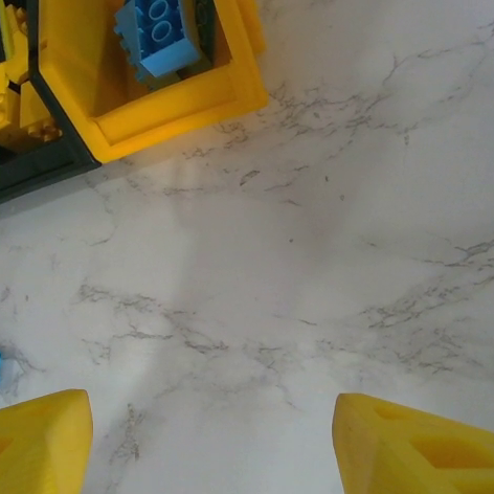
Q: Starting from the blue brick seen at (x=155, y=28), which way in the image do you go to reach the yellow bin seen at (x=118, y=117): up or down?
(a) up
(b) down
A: (b) down
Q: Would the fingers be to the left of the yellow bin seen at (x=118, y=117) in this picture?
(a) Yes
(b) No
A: (b) No
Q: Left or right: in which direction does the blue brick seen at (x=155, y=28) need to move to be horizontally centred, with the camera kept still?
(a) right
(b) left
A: (a) right
